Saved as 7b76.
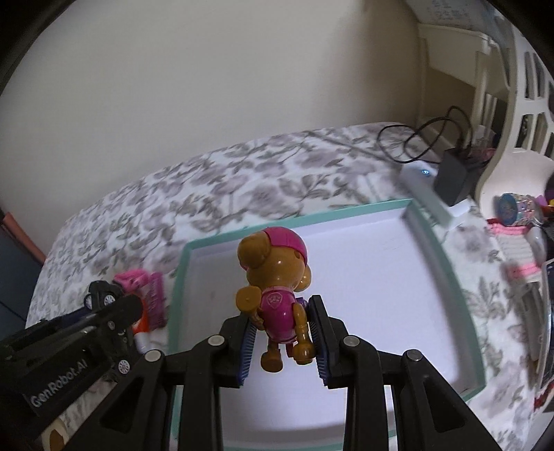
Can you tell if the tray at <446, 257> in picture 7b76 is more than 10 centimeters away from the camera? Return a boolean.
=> True
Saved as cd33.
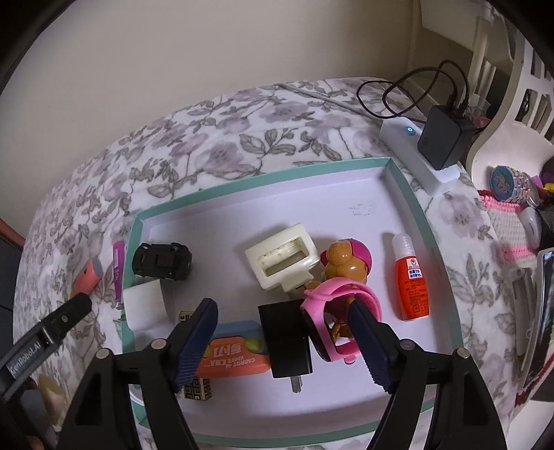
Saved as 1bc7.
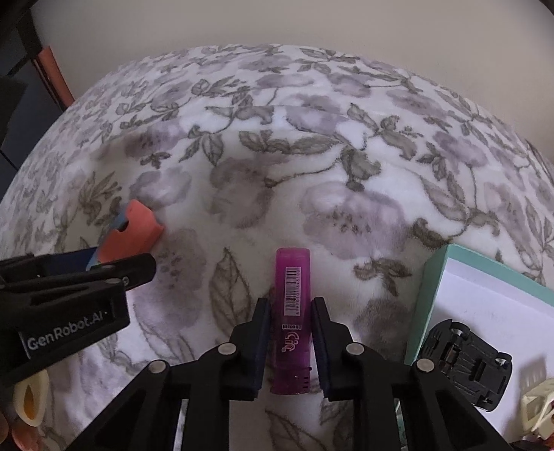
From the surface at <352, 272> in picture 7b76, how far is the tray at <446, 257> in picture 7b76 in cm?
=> 10.7 centimeters
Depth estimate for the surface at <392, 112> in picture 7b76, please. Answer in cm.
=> 41.5 centimeters
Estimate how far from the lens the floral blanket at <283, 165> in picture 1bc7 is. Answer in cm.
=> 17.2 centimeters
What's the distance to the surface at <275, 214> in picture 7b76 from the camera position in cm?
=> 28.9 centimeters
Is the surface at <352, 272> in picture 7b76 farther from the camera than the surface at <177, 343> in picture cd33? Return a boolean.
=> True
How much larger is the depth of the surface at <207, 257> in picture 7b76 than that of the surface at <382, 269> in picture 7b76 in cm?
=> 5.7 centimeters
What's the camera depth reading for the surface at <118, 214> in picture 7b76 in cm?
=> 41.5 centimeters
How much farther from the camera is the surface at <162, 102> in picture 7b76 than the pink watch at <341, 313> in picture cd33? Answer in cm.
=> 23.9 centimeters
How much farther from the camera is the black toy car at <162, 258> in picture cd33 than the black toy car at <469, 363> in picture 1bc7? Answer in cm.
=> 10.6 centimeters
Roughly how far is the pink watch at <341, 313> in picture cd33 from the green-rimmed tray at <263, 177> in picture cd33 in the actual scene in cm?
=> 14.1 centimeters
